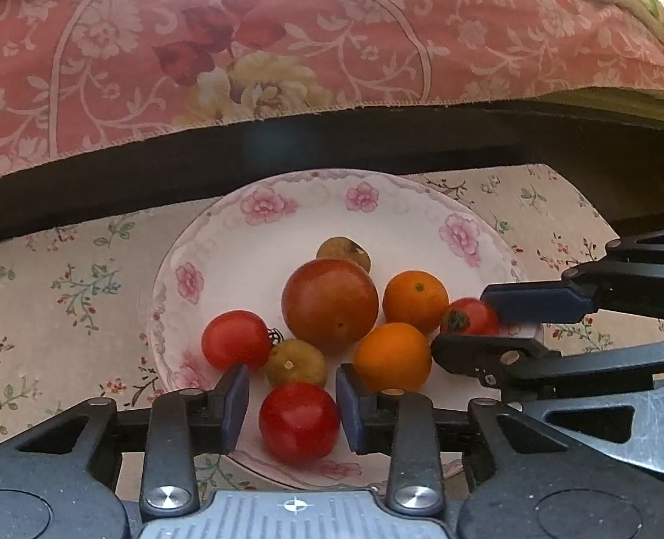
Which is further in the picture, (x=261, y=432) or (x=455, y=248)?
(x=455, y=248)

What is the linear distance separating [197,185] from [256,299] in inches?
4.04

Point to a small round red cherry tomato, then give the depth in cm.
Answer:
(299, 422), 13.6 cm

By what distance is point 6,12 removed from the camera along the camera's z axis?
162 millimetres

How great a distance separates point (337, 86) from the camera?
0.821 ft

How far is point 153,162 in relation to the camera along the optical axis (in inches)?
9.58

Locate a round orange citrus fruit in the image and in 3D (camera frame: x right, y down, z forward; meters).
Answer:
(392, 357), at (0.024, 0.035, 0.164)

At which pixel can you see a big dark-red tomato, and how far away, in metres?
(330, 302), 0.171 metres

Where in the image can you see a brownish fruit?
(344, 249)

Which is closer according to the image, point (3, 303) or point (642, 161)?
point (3, 303)

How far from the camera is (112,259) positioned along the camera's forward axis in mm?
229

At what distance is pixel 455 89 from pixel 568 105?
0.135 meters

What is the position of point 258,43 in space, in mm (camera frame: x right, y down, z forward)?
(-42, -136, 224)

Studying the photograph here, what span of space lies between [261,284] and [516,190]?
0.213m

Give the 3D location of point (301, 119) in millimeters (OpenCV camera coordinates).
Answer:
(-18, -96, 257)

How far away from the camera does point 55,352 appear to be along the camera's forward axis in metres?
0.183

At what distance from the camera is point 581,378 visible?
0.344 ft

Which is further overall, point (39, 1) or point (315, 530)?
point (39, 1)

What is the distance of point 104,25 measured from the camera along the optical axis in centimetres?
18.9

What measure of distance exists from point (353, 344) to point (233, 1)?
0.667 ft

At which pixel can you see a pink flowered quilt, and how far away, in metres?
(183, 42), 0.210 metres

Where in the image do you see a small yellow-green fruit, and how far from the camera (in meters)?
(296, 363), 0.164 meters

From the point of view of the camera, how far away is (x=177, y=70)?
8.52 inches
